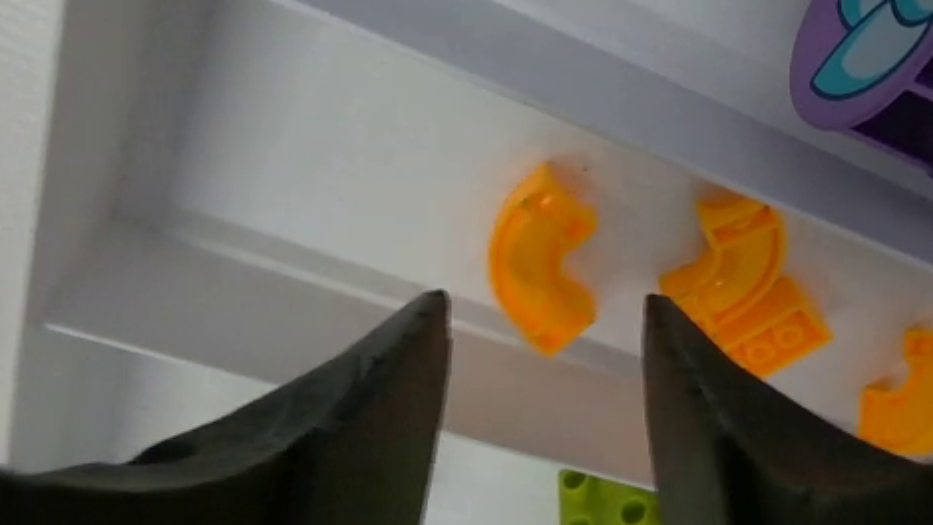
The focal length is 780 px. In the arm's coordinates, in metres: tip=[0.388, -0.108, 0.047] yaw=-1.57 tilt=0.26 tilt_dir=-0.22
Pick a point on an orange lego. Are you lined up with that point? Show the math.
Orange lego: pixel (544, 221)
Spot straight below the gripper: (541, 248)
Offset right in the picture ≈ 0.000 m
Offset up in the picture ≈ 0.005 m
Picture right, in the arm's axes = (cos(yaw), sin(yaw)) = (cos(-1.57), sin(-1.57)) = (0.001, -1.000)
Picture up, in the arm's axes = (-sin(yaw), cos(yaw)) = (1.000, 0.001)
Move = offset right × picture right + offset up × picture up = 0.000 × (0.001, -1.000) + 0.005 × (1.000, 0.001) = (0.005, 0.000) m
New position = tip + move = (0.388, -0.108) + (0.005, 0.000) = (0.393, -0.108) m
Distance to move = √(0.005² + 0.000²) = 0.005 m
Lined up (within 0.02 m)? 0.005 < 0.02, so yes
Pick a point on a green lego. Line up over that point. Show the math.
Green lego: pixel (609, 520)
Spot straight below the gripper: (541, 248)
Offset right in the picture ≈ 0.015 m
Offset up in the picture ≈ -0.083 m
Picture right, in the arm's axes = (cos(yaw), sin(yaw)) = (cos(-1.57), sin(-1.57)) = (0.001, -1.000)
Picture up, in the arm's axes = (-sin(yaw), cos(yaw)) = (1.000, 0.001)
Move = offset right × picture right + offset up × picture up = 0.015 × (0.001, -1.000) + (-0.083) × (1.000, 0.001) = (-0.083, -0.015) m
New position = tip + move = (0.388, -0.108) + (-0.083, -0.015) = (0.305, -0.123) m
Distance to move = √((-0.083)² + (-0.015)²) = 0.084 m
Lined up already (within 0.02 m)? 0.084 ≥ 0.02, so no
